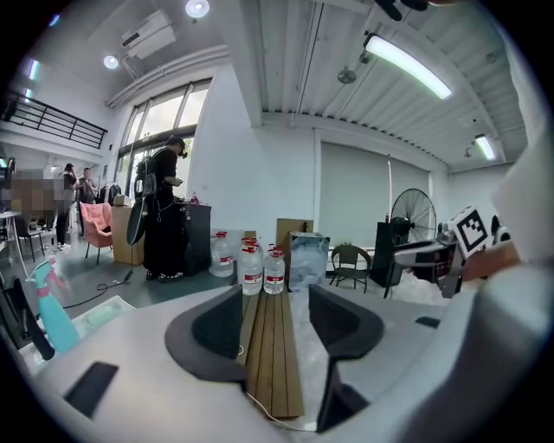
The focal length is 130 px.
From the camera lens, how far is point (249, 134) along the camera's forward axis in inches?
81.57

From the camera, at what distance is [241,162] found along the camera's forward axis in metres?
2.115

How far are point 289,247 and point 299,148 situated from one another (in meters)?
1.697

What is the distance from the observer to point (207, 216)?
1653mm

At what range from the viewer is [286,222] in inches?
84.62

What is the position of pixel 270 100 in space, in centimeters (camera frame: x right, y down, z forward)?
(-7.6, -198.6, 168.6)

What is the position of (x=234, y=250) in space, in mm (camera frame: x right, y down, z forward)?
(-501, 353, 1537)

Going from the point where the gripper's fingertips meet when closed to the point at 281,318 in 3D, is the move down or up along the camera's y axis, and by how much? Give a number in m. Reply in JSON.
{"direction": "down", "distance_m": 0.869}

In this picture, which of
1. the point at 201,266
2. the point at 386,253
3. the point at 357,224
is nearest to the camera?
the point at 201,266

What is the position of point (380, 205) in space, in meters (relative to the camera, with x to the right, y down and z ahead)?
(2.207, -0.341, 2.299)

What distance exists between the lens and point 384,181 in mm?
2274

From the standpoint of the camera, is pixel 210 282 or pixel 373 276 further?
pixel 373 276

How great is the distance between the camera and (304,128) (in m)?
2.061

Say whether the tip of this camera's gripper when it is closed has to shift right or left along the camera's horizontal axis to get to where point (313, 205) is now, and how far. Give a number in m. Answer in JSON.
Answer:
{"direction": "right", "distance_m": 0.650}

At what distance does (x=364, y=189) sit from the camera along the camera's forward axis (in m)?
2.269

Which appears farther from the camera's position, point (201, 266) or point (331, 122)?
point (331, 122)

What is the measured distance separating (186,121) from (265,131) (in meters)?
2.203

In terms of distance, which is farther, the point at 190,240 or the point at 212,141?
the point at 212,141

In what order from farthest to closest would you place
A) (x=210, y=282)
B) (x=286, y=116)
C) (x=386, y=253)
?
(x=286, y=116) → (x=386, y=253) → (x=210, y=282)

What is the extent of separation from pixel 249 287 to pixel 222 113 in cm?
302.7

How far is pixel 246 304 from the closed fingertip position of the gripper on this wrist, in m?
1.280

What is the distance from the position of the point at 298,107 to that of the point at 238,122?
43.78 inches

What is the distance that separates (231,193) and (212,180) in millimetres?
443

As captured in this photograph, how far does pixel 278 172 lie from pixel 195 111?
2.803 metres

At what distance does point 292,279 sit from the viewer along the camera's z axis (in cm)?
168.5

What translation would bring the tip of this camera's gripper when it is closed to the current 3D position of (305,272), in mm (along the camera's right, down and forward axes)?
(396, 629, 1565)

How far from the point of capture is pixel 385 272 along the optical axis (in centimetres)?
170.0
